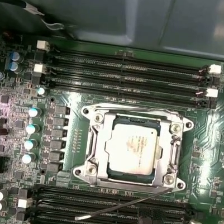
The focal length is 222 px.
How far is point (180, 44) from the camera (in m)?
0.184
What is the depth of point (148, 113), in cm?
20.1
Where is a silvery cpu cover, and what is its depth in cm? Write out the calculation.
Position in the image: (96, 155)
Edges: (88, 142), (180, 153)
Apparent size = √((180 − 88)² + (153 − 142)²) = 93 px
Real size ≈ 8.3 cm
Depth = focal length × real size ÷ apparent size = 222 × 8.3 ÷ 93 = 19.8 cm
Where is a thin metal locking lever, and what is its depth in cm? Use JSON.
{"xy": [124, 204], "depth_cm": 19.6}
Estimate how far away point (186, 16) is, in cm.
13.8
